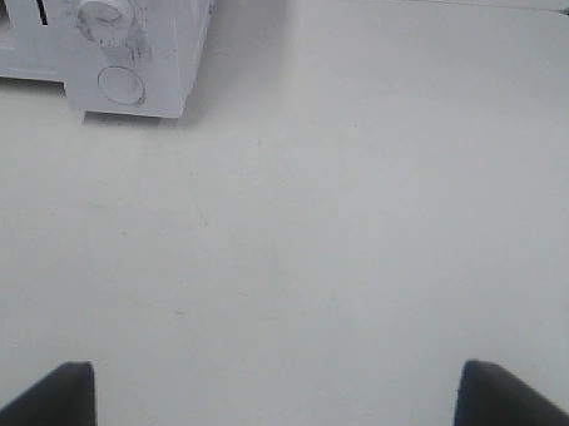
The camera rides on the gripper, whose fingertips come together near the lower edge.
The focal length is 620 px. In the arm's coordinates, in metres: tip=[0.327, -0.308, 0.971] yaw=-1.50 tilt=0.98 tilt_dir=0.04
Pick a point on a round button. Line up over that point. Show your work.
Round button: at (120, 85)
Where the gripper would land: below the image
Offset right in the image ≈ -0.107 m
Offset up in the image ≈ 0.344 m
Image right, in the arm's axes = (cos(yaw), sin(yaw)) = (cos(-1.50), sin(-1.50)) = (0.071, -0.997)
Image up, in the arm's axes = (-sin(yaw), cos(yaw)) = (0.997, 0.071)
Move = offset right * image right + offset up * image up = -0.107 * (0.071, -0.997) + 0.344 * (0.997, 0.071) = (0.335, 0.131) m
Goal = tip + move = (0.327, -0.308) + (0.335, 0.131) = (0.662, -0.177) m
Distance to move = sqrt(0.335^2 + 0.131^2) = 0.360 m
Lined up to begin with (within 0.02 m)? 0.360 >= 0.02, so no
